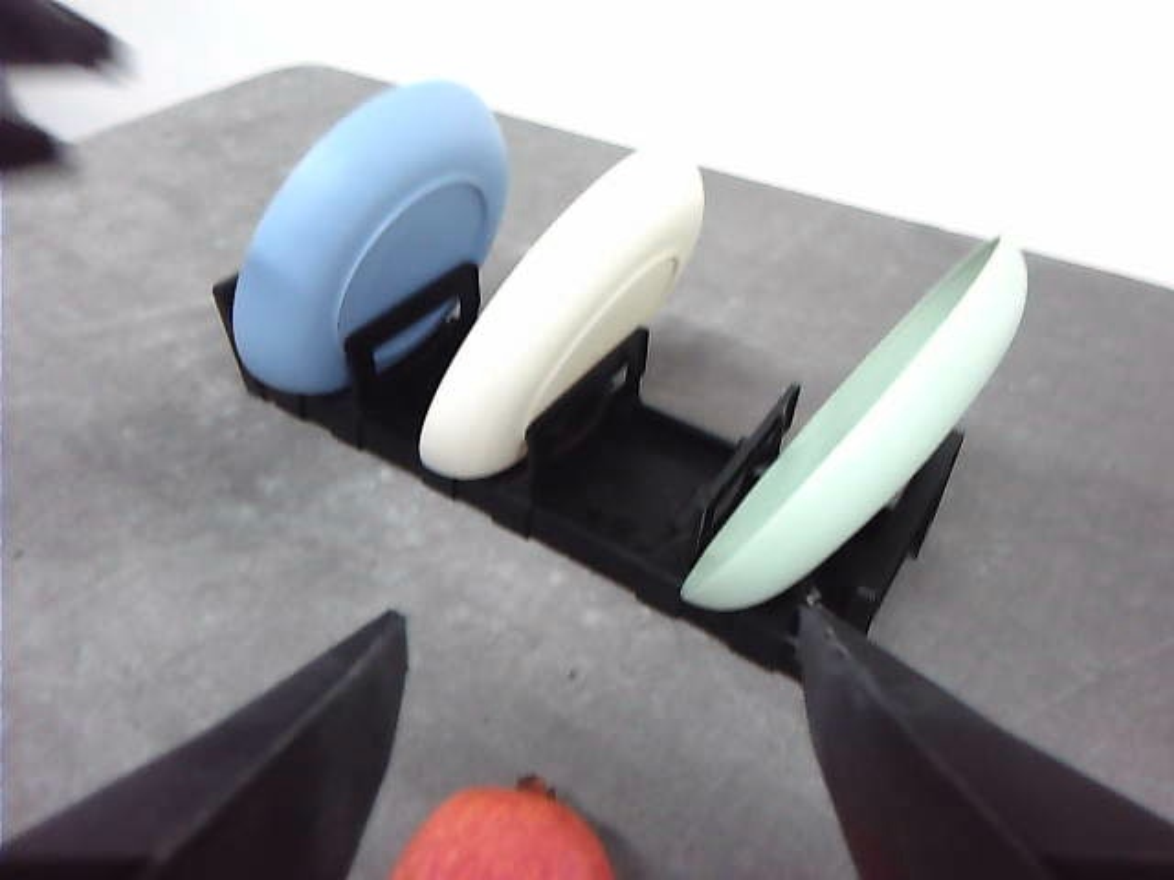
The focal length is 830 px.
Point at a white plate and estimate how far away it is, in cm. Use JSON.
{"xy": [571, 312], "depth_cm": 33.7}
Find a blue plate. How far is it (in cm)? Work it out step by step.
Position in the image: (369, 228)
Edges: (237, 352), (493, 115)
Size in pixels = √((493 - 237)² + (352 - 115)²) = 349 px
Actual size ≈ 18.1 cm
Depth = focal length · actual size / size in pixels = 830 · 18.1 / 349 = 43.0 cm
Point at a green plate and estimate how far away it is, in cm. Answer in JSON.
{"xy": [863, 431], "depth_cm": 26.5}
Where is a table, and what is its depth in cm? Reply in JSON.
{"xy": [149, 477], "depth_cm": 47.3}
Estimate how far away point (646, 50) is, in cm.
75.9
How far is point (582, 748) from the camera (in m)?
0.35
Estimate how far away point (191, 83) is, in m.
1.12
